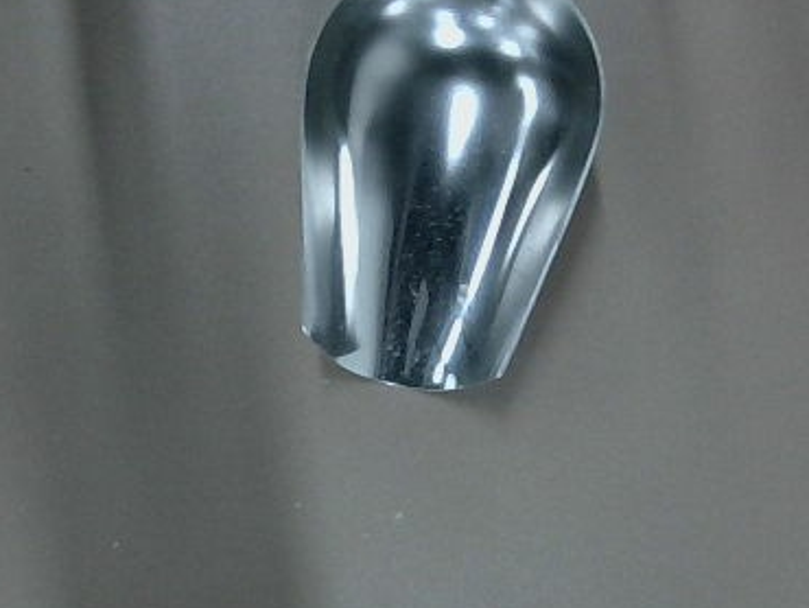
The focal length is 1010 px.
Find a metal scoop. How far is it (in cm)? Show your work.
Location: (451, 114)
Edges: (310, 64), (600, 85)
Apparent size = √((600 − 310)² + (85 − 64)²) = 291 px
Real size ≈ 9.3 cm
Distance = focal length × real size ÷ apparent size = 1010 × 9.3 ÷ 291 = 32.3 cm
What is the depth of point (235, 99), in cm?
36.5
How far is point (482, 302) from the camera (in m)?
0.336
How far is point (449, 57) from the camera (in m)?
0.325
